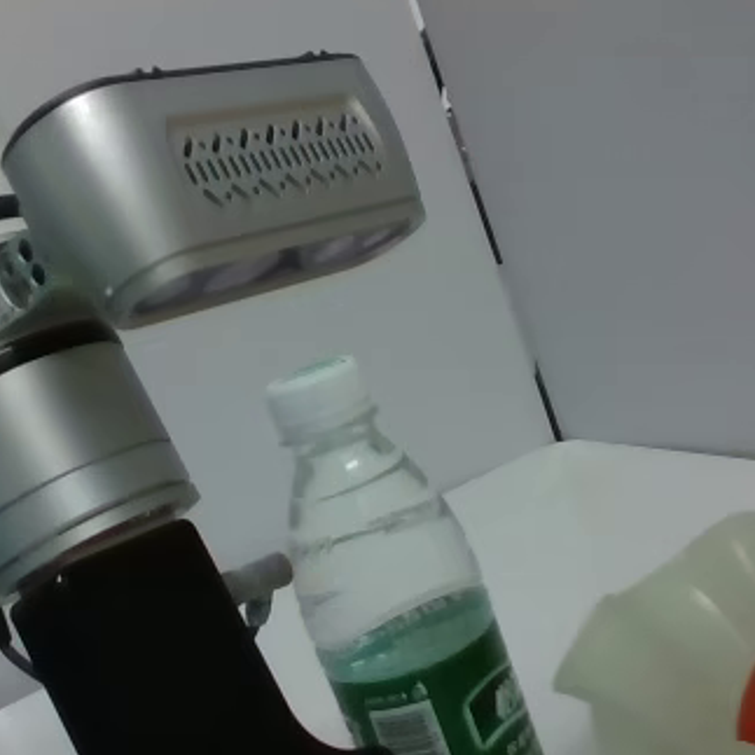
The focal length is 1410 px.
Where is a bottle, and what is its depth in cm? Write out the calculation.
Pixel: (407, 636)
Opposite edges: (320, 666), (489, 598)
Apparent size = sqrt((489 - 320)^2 + (666 - 598)^2) = 182 px
True size ≈ 5.9 cm
Distance = focal length * true size / apparent size = 1410 * 5.9 / 182 = 45.7 cm
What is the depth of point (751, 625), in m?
0.51
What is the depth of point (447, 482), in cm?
93.6
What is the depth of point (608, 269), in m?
0.83
